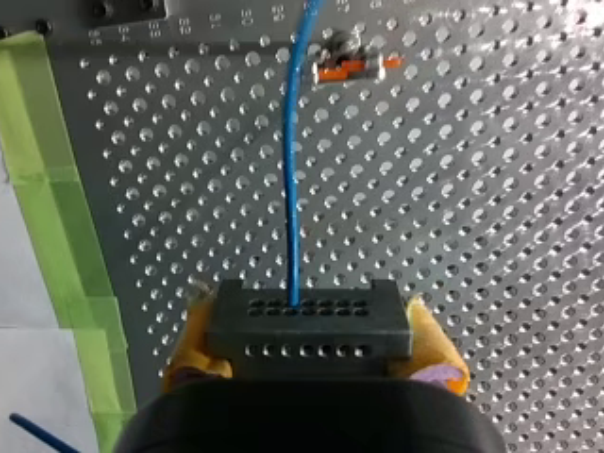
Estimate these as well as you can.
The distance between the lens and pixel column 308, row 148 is 38.4 centimeters.
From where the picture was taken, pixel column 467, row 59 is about 35.9 centimeters away.
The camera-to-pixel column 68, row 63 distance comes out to 37.7 centimeters.
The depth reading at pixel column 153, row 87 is 38.1 centimeters.
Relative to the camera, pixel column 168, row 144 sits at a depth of 39.0 centimeters.
